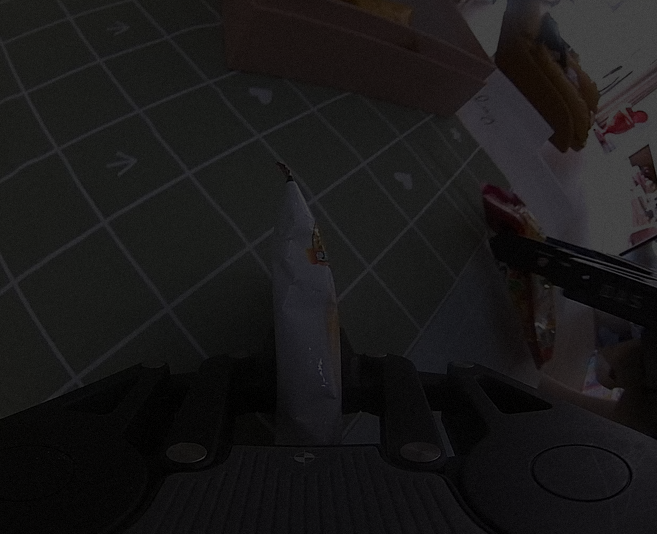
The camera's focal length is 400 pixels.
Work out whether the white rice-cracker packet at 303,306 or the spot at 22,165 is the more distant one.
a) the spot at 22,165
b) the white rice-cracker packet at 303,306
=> a) the spot at 22,165
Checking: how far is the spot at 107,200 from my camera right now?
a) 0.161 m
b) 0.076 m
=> a) 0.161 m
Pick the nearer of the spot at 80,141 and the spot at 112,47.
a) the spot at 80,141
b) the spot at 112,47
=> a) the spot at 80,141
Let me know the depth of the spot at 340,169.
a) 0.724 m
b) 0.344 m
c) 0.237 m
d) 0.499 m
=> c) 0.237 m
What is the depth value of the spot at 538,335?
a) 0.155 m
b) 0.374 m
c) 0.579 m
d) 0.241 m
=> d) 0.241 m
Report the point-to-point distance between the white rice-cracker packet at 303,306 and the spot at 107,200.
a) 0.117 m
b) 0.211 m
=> a) 0.117 m
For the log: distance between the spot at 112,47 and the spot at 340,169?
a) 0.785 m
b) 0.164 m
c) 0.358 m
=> b) 0.164 m
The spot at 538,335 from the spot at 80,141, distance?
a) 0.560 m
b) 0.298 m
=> b) 0.298 m
